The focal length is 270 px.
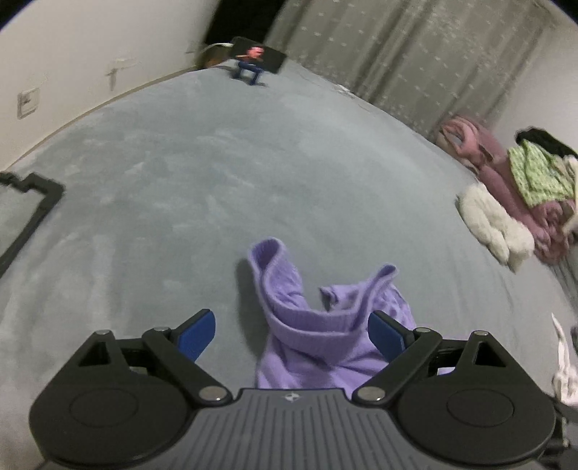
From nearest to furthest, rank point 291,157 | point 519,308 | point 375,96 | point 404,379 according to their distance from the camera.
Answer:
1. point 404,379
2. point 291,157
3. point 519,308
4. point 375,96

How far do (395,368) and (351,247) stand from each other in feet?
0.77

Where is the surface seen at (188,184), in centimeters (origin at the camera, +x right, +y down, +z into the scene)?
(-10.0, -6.5, 24.5)

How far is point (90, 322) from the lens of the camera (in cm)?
12.7

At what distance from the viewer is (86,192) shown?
0.18 metres

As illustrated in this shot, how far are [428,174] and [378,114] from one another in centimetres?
50.8

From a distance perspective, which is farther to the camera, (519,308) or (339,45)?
(339,45)

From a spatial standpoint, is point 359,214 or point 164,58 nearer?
point 359,214

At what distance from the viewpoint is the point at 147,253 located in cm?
17.8

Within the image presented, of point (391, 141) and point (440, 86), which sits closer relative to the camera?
point (391, 141)

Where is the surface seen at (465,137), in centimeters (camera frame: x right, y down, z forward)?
(142.9, -93.0, 173.0)

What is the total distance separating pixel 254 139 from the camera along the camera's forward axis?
14.73 inches

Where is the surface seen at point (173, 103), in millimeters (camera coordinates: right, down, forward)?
(-181, -227, 342)

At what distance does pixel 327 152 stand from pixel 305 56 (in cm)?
192.5

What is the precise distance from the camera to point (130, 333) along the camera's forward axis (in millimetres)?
138

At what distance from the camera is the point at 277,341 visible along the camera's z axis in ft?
0.58

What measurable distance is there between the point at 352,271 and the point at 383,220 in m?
0.14

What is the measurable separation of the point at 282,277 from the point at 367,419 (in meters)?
0.17

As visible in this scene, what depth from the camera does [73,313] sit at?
12.4 centimetres

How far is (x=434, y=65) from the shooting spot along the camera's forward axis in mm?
1678

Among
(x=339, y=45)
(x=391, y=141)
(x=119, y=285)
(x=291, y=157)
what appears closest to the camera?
(x=119, y=285)

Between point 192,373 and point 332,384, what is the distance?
12.6cm

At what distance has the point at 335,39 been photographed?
5.409 ft
